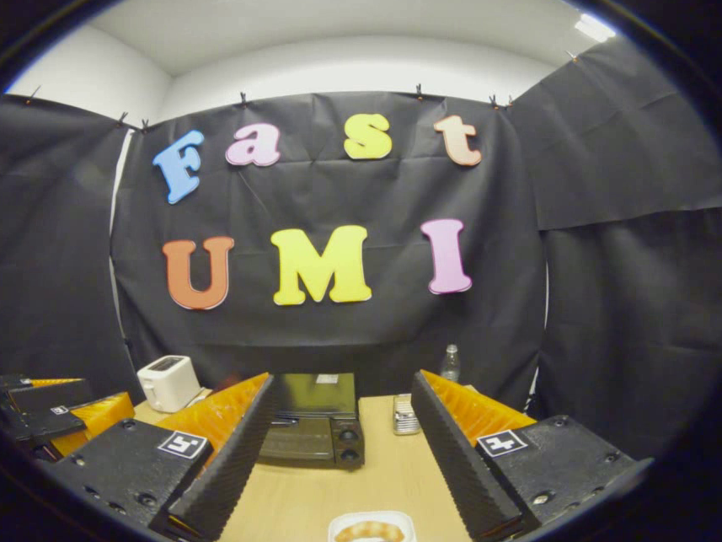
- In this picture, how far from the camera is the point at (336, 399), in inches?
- 19.7 inches
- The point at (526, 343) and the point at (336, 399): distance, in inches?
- 34.8 inches
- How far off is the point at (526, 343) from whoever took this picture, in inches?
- 37.4 inches
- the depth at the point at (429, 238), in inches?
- 38.2 inches
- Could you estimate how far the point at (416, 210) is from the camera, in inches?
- 38.9 inches
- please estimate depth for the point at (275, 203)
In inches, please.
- 38.1 inches
